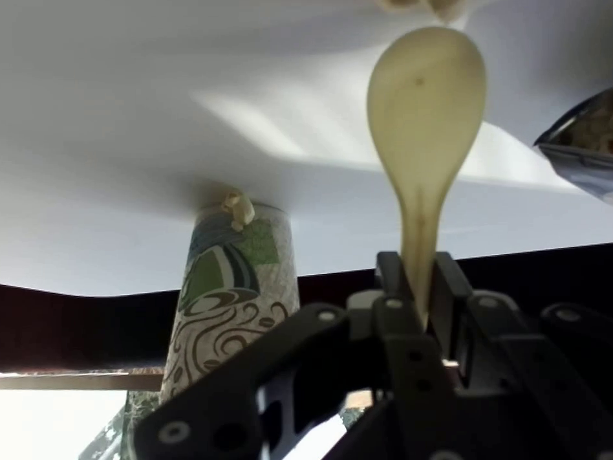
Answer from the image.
- the pale wooden spoon at (425, 112) depth value: 14 centimetres
- lens-to-point at (505, 179) distance: 24 centimetres
- less depth (the point at (165, 146) vs the point at (595, 47)): the point at (595, 47)
- camera depth of the point at (211, 197): 26 centimetres
- distance camera to the point at (96, 432): 214 centimetres
- depth at the point at (231, 147): 21 centimetres
